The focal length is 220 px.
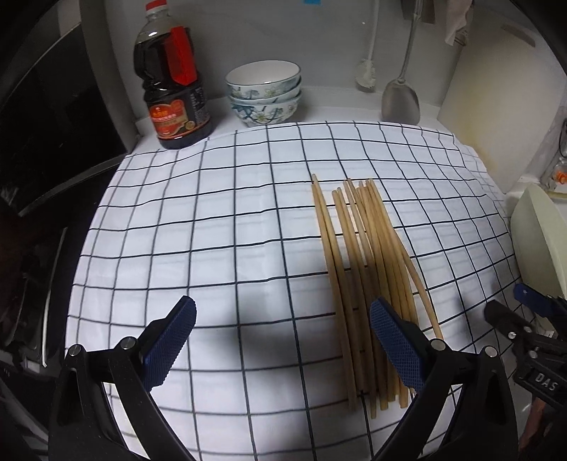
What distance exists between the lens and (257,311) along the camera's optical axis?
0.578 ft

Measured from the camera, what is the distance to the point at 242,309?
0.580 feet

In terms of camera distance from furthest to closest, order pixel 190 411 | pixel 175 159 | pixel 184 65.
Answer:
1. pixel 175 159
2. pixel 184 65
3. pixel 190 411

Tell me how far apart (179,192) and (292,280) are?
0.583 ft

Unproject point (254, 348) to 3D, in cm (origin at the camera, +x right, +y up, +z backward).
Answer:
(-2.3, -9.0, -15.9)

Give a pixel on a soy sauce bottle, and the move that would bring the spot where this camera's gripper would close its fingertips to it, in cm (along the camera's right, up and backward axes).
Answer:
(170,82), offset (-15.8, 25.3, -8.7)

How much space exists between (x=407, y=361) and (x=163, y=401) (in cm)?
18.8

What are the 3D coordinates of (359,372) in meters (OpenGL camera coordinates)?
(0.062, -0.111, -0.145)

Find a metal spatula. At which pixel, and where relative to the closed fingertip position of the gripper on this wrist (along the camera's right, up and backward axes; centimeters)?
[402,92], offset (22.0, 30.0, -15.9)

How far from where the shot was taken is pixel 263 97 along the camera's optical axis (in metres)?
0.257

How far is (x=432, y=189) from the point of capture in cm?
25.9

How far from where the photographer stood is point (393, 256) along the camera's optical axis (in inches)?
7.94

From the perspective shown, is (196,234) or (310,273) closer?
(310,273)

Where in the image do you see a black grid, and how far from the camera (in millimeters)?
(213, 220), 228 millimeters

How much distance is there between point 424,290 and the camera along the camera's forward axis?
181mm

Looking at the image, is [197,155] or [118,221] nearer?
[118,221]

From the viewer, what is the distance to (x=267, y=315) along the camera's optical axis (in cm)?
17.4

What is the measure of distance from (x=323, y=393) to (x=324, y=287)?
9.4cm

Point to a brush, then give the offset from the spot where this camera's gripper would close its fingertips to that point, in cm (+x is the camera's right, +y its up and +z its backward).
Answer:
(367, 75), offset (16.6, 35.3, -18.6)

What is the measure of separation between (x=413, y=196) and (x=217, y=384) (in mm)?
304

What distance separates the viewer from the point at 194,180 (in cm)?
25.6

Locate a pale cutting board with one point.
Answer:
(496, 106)
